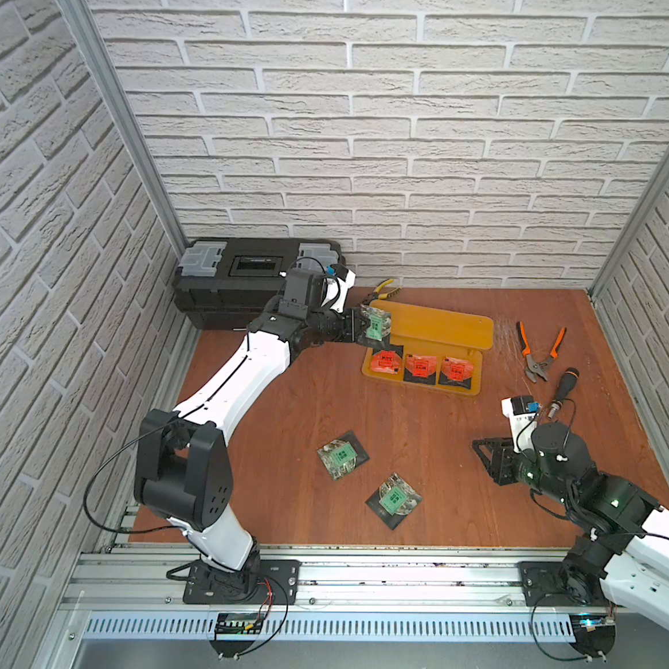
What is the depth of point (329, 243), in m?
1.102
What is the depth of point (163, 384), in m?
1.068
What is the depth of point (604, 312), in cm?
124.2
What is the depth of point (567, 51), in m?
0.792
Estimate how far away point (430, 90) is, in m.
0.846
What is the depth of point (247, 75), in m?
0.822
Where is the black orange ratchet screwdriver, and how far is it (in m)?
(572, 374), 1.013 m
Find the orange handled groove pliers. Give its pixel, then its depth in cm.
(533, 370), 104.7 cm
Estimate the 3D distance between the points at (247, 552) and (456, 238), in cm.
87.7
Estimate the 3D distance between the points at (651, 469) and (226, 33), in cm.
122.7
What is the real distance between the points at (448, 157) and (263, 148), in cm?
42.3
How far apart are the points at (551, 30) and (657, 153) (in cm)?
39.9
